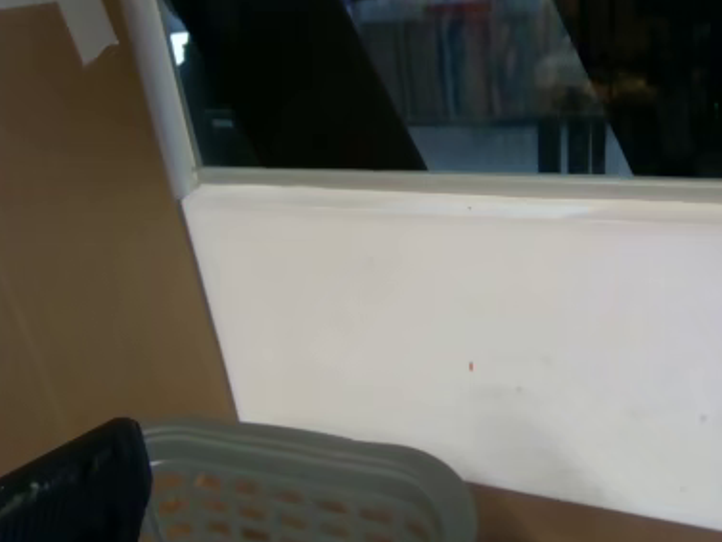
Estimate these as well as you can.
Is the grey basket @ (278, 502) beyond where the jaws end up after a 450 mm advance along their pointing direction? (Y/N)
N
How far laterally do the gripper fingers have to travel to be aligned with the grey basket @ (278, 502) (mm)?
Left by 116 mm
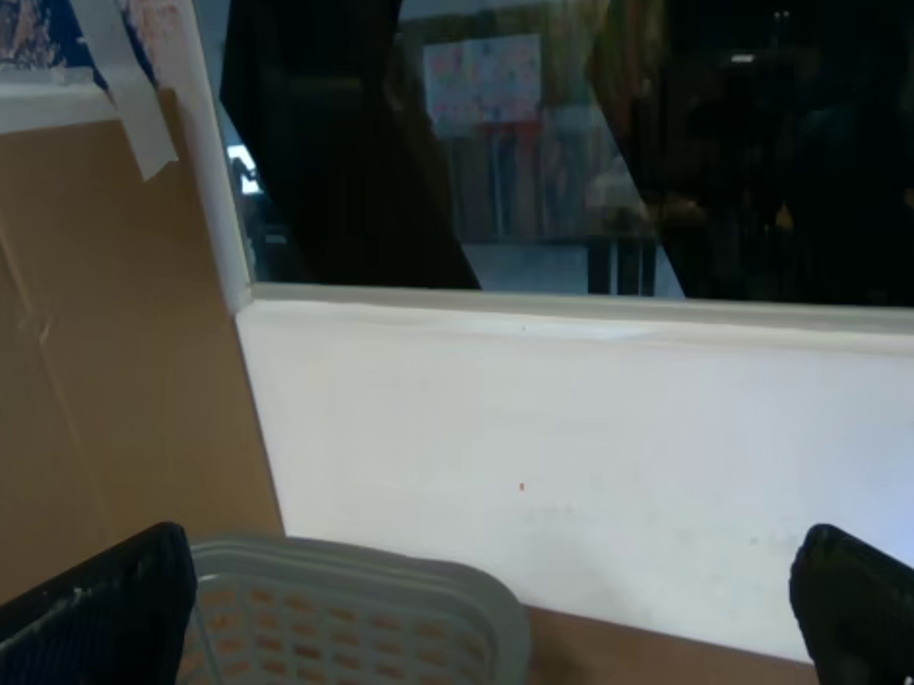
Is the grey basket @ (325, 614) beyond where the jaws end up after a 400 mm advance along their pointing direction? (Y/N)
N
How far laterally do the gripper fingers have to travel to be aligned with the grey basket @ (325, 614) (mm)?
Left by 118 mm
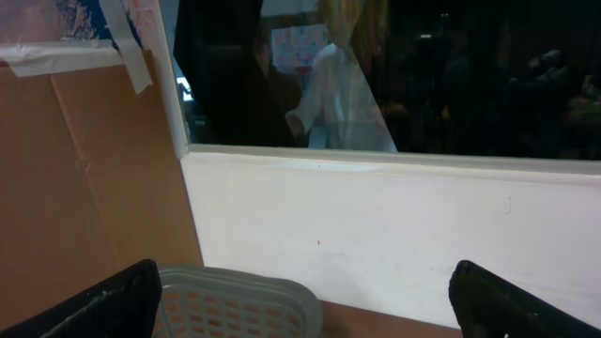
Is the grey basket @ (222, 303) beyond where the jaws end up after a 400 mm advance along their pointing direction? (Y/N)
N
How far laterally do the gripper fingers have to travel to be aligned with the grey basket @ (222, 303) (mm)?
Left by 121 mm
